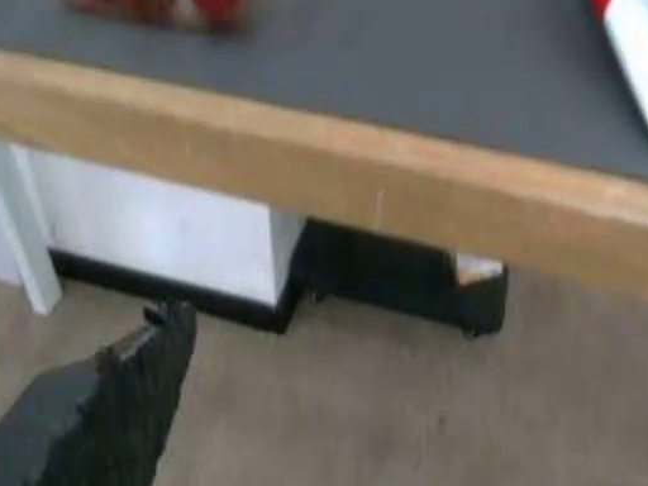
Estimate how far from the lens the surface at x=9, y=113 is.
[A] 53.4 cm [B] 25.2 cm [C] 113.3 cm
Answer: [B]
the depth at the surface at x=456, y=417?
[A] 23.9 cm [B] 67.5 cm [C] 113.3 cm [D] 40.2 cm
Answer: [C]
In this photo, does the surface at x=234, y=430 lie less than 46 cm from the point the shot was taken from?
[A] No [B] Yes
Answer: [A]
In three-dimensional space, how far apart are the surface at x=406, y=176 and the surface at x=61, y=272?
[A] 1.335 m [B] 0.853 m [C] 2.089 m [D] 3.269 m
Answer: [A]
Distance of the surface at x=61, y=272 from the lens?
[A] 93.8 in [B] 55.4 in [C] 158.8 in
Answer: [B]
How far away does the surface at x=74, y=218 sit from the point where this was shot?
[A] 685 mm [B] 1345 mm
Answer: [B]
